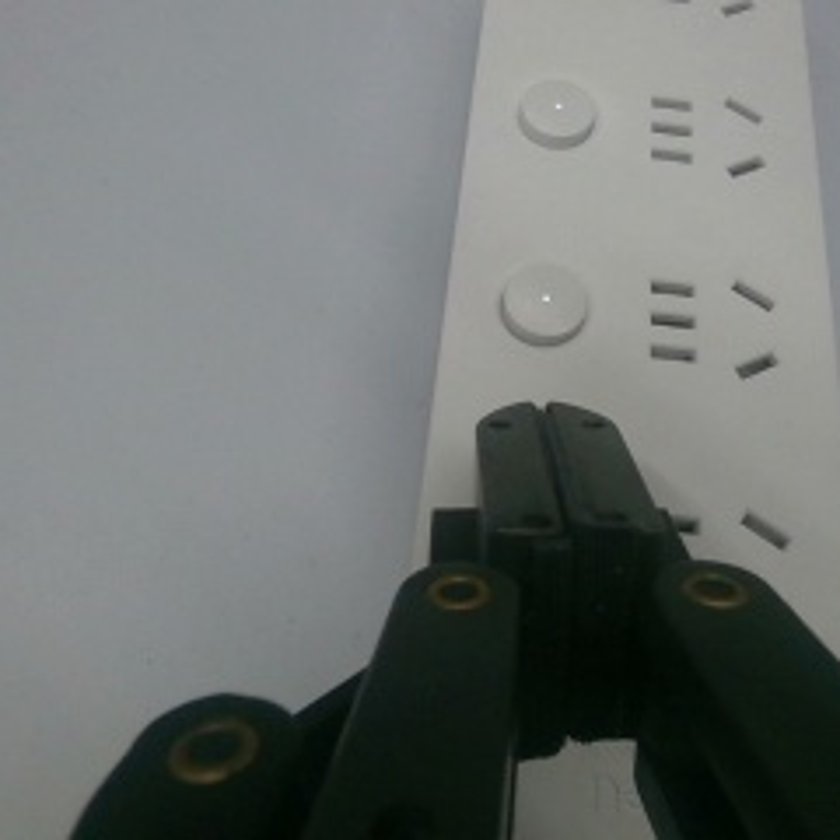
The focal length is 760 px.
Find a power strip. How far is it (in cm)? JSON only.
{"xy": [642, 278], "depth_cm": 12.7}
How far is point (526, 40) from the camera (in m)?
0.147
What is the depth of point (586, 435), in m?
0.089
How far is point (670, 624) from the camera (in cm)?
6.7
